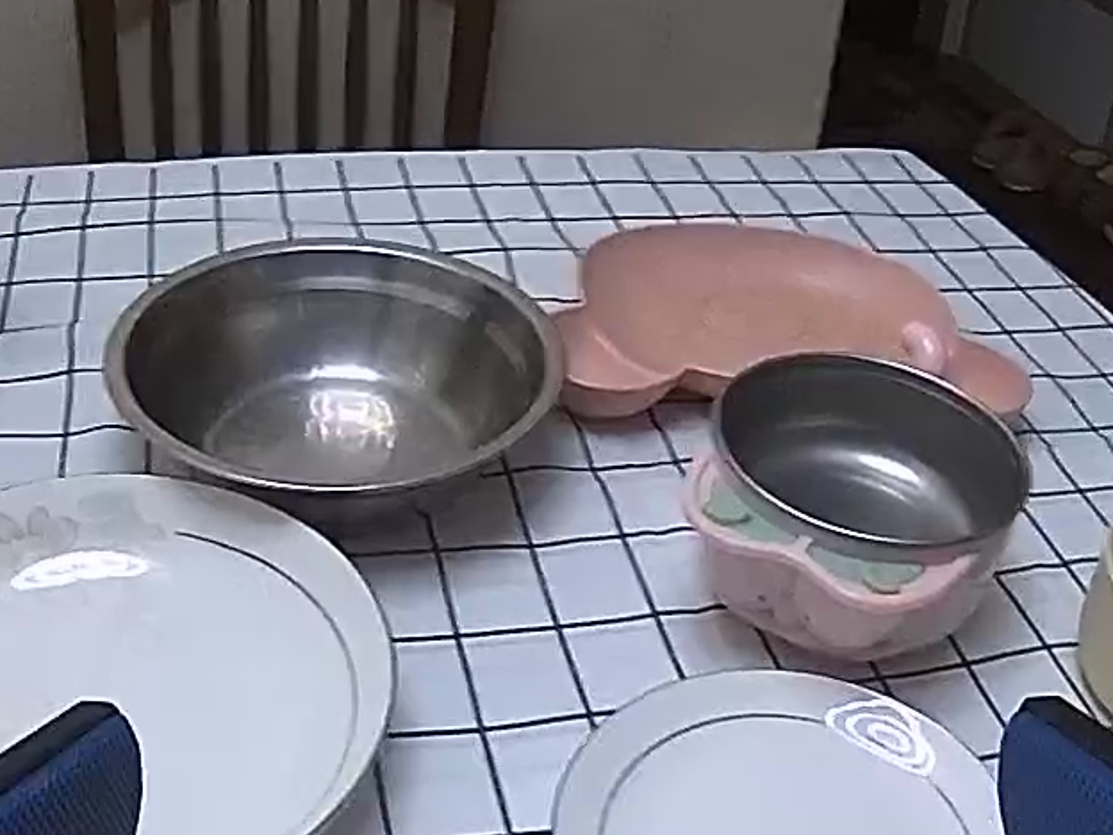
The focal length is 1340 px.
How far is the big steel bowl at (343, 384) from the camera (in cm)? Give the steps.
Physical size ≈ 17.6 cm
Edges: (130, 307), (521, 438)
Apparent size = √((521 − 130)² + (438 − 307)²) = 412 px
Distance from the camera = focal length × physical size / apparent size = 1340 × 17.6 / 412 = 57.2 cm
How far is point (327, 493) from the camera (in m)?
0.471
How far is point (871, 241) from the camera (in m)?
0.795
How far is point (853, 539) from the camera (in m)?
0.442
